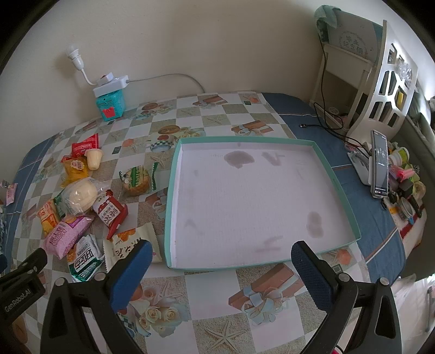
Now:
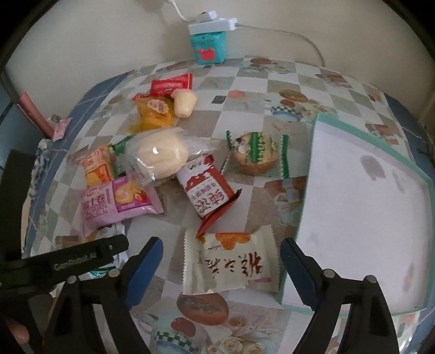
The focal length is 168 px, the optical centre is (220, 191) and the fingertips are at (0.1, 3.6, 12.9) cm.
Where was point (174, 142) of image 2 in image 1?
[87, 186]
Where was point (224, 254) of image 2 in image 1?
[123, 244]
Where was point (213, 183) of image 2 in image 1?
[111, 205]
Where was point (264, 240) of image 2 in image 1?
[148, 231]
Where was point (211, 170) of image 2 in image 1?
[110, 198]
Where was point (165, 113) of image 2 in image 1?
[82, 169]
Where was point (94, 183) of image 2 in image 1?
[48, 228]
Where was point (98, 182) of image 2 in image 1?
[50, 227]
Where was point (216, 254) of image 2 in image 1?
[119, 246]
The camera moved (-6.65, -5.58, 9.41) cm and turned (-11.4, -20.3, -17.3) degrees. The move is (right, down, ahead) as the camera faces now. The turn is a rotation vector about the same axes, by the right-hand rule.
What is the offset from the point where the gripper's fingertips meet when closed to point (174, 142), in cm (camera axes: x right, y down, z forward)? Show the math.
Same point in image 1: (87, 186)
Lens distortion: too large to triangulate
Depth ≈ 15.4 cm
Right of the camera ≈ -4.5 cm
Down from the camera ≈ -4.8 cm
From the fingertips = (right, down, depth) − fingertips = (-4.5, -4.8, 15.4) − (0.1, 3.6, 12.9) = (-4.6, -8.4, 2.5) cm
If I closed now, would that point be between the fingertips? no
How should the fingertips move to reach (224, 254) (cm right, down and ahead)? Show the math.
Same point in image 1: (123, 244)
Lens distortion: significant, but it mostly cancels in the depth
Without the rotation = (123, 244) rotated by (11.4, 20.3, 17.3) degrees = (187, 187)
Disparity in y = 187 − 254 = -67 px
Pixels from centre = 187 − 191 = -4 px
Depth = (focal length × move down − pixels from centre × move ahead) / disparity = (168 × (-5.58) − (-4) × 9.41) / (-67) = (-937.44 − (-37.64)) / (-67) = -899.8 / (-67) = 13.4 cm
Right of the camera ≈ 0.3 cm
Down from the camera ≈ 5.2 cm
From the fingertips = (right, down, depth) − fingertips = (0.3, 5.2, 13.4) − (0.1, 3.6, 12.9) = (0.2, 1.6, 0.5) cm
If I closed now, would that point be between the fingertips? maybe
